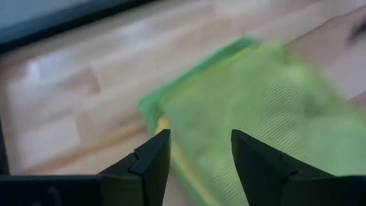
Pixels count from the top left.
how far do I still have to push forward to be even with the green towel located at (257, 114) About 4.3 centimeters
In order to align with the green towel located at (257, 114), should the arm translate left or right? Right
